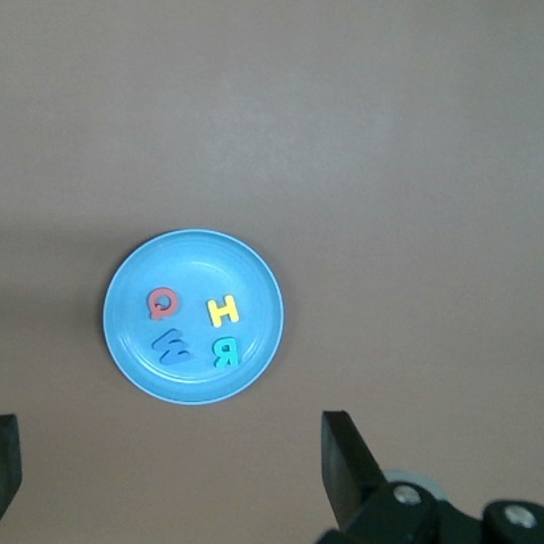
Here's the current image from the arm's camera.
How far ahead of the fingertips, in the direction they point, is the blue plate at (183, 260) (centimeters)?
about 40.7 cm

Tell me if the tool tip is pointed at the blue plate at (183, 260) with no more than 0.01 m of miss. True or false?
false

